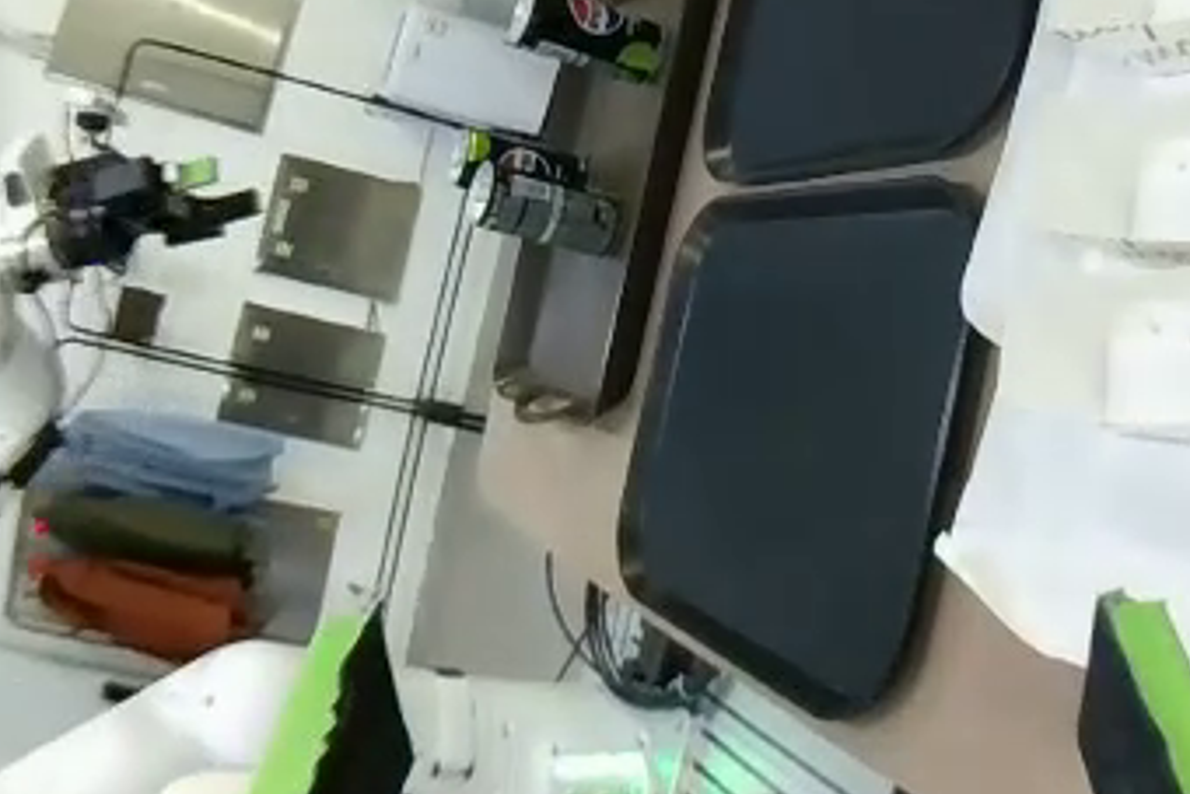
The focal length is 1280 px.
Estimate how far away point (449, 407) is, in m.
4.130
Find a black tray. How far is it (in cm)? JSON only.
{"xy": [813, 369], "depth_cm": 64.7}
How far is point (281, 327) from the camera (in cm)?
398.6
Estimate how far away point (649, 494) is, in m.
0.795
